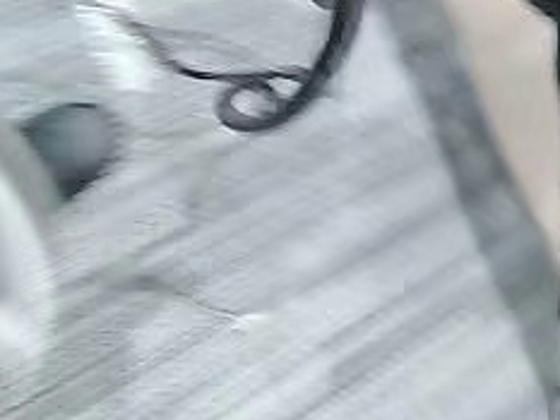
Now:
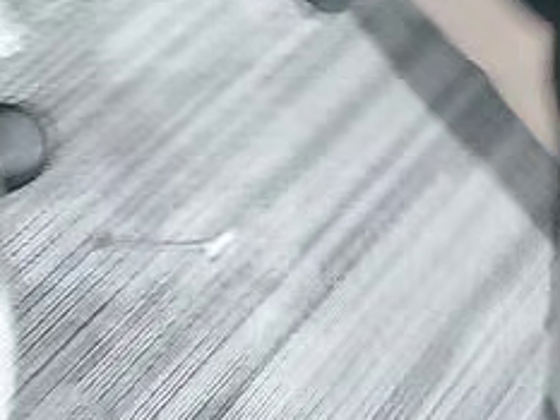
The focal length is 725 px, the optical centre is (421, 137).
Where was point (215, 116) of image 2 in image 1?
[284, 197]
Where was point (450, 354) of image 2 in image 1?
out of view
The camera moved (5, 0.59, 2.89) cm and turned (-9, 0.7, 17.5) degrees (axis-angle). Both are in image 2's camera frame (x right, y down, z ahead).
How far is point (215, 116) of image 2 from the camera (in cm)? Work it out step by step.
Match in image 1: (284, 197)
Lens distortion: small
With the camera's turn undone = (284, 197) rotated by (9, -0.7, -17.5) degrees = (283, 124)
Parallax in x = 283 − 215 = 68 px
Pixels from centre = 283 − 421 = -138 px
Depth = (focal length × move right − pixels from centre × move ahead) / parallax = (725 × 5 − (-138) × 2.89) / 68 = (3625 − (-398.82)) / 68 = 4023.82 / 68 = 59.2 cm
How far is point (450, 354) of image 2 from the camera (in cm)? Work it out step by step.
Match in image 1: out of view, so can't triangulate
Depth ≈ 63.6 cm
